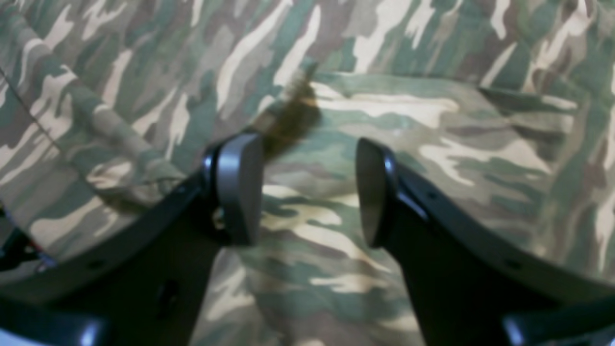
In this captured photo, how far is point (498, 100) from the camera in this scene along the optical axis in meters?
0.156

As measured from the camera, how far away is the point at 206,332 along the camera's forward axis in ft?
0.486

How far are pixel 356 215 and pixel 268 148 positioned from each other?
0.068 meters

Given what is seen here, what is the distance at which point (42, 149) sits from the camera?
6.78 inches

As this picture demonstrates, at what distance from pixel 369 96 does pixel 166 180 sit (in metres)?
0.133

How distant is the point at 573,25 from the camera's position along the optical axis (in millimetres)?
167

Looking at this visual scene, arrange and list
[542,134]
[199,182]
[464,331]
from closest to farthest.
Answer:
[464,331] < [199,182] < [542,134]

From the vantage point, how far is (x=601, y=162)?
16.1 centimetres

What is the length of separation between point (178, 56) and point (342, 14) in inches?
4.47

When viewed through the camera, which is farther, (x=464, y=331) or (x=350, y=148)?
(x=350, y=148)

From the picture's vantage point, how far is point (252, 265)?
0.160 metres

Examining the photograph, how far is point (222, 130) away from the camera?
17.1cm

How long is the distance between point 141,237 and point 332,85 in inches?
5.55

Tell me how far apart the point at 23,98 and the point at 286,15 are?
190 millimetres

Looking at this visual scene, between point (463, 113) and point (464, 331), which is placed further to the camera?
point (463, 113)

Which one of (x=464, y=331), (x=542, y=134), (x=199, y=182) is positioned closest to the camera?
(x=464, y=331)

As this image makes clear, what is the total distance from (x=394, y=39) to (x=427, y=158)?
8.0 centimetres

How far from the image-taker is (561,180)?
0.511 ft

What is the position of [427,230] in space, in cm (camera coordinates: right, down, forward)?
(3.3, 1.6, 7.2)

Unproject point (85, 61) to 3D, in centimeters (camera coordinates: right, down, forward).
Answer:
(-15.4, -7.8, 18.0)

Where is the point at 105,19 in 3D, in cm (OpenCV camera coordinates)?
(-14.1, -10.7, 18.0)

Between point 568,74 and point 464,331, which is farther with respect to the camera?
point 568,74

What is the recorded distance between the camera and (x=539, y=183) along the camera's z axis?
0.492 ft
